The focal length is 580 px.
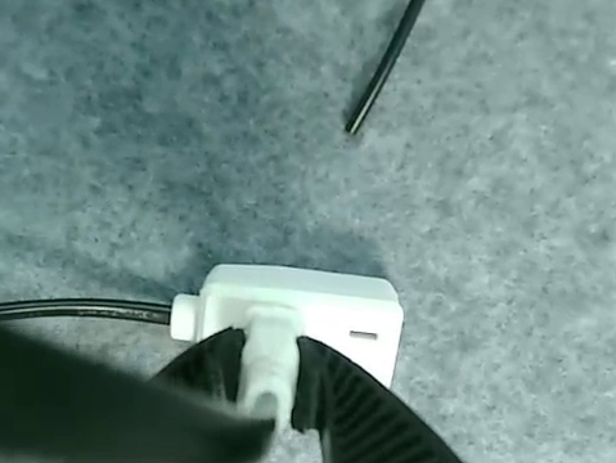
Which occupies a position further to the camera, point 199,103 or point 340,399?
point 199,103

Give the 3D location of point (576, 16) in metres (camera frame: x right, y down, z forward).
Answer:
(0.067, -0.054, 0.146)

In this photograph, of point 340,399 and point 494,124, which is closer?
point 340,399

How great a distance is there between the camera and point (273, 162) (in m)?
0.157

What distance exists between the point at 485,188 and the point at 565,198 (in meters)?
0.022

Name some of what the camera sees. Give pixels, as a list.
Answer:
- white outlet socket (328,302)

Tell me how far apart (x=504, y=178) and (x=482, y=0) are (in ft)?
0.150

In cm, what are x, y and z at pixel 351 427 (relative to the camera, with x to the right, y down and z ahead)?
(0.8, 3.4, 9.9)

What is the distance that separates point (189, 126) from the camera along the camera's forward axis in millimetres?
154

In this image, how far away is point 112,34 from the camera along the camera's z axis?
5.80 inches

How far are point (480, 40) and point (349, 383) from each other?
94 millimetres

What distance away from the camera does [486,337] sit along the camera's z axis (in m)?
0.171

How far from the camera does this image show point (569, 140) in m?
0.155

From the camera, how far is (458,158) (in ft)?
0.515

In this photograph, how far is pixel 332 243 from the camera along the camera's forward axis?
0.164 metres

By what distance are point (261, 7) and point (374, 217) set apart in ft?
0.203

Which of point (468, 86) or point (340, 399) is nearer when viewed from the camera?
point (340, 399)

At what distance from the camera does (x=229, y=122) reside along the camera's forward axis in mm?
154
